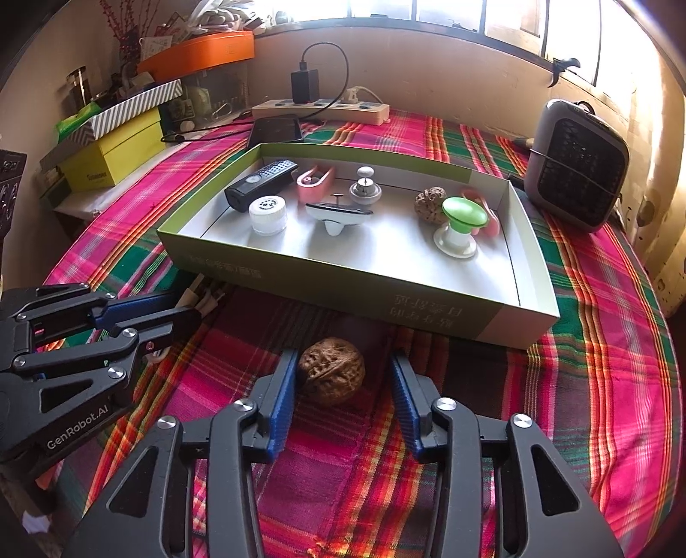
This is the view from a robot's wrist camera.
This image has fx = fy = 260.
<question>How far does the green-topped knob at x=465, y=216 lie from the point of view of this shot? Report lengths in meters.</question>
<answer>roughly 0.153 meters</answer>
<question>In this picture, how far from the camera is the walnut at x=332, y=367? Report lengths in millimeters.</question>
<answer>roughly 103 millimeters</answer>
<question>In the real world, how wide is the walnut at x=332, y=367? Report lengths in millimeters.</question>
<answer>roughly 29 millimeters</answer>
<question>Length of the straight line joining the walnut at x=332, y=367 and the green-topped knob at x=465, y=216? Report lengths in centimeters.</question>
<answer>roughly 12.6 centimeters</answer>
